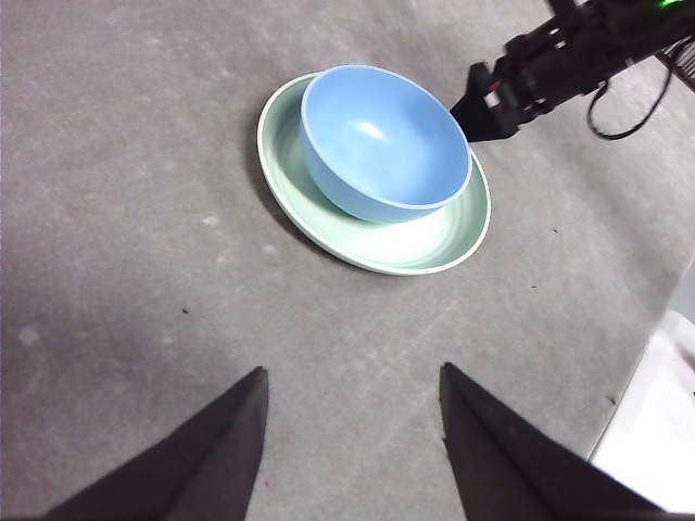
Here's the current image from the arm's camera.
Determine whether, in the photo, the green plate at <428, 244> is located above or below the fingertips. Above
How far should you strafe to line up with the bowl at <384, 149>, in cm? Right by 2.4 cm
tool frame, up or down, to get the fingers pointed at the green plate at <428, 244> Down
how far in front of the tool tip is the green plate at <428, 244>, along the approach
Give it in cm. 27.3 cm
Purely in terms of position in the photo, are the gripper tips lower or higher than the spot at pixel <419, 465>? Higher
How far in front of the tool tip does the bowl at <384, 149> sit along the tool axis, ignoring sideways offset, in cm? 32.5 cm
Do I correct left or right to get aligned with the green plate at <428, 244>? Right
